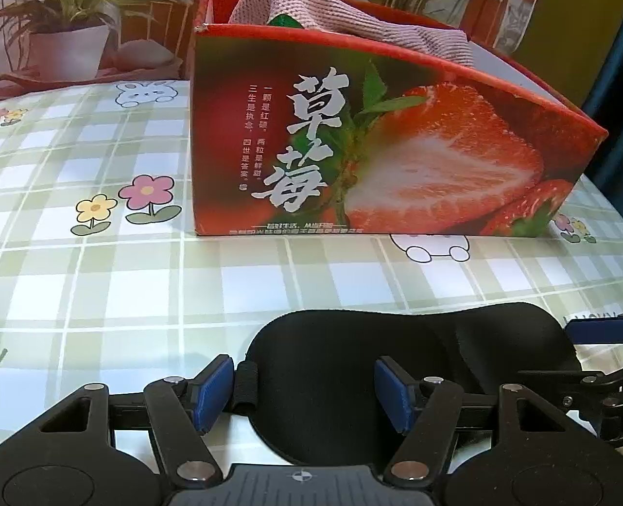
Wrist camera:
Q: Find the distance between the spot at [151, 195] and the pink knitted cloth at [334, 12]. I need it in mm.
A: About 198 mm.
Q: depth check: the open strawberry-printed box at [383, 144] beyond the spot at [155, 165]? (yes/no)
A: No.
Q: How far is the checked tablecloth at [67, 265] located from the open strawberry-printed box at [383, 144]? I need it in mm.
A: About 201 mm.
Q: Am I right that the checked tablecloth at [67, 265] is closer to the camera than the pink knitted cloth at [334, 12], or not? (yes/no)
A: Yes.
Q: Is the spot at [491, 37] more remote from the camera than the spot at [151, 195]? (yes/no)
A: Yes.
